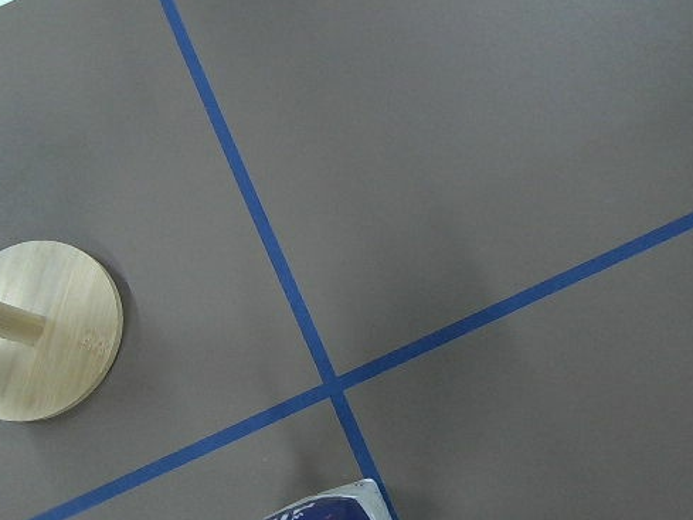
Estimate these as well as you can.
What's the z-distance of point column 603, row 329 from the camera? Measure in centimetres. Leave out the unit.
43.5
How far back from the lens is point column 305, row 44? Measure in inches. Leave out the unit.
20.3
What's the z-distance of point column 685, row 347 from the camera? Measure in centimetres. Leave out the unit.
42.6
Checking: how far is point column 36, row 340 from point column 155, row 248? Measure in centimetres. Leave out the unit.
10.2
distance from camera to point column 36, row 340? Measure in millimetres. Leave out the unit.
460
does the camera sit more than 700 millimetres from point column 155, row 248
No
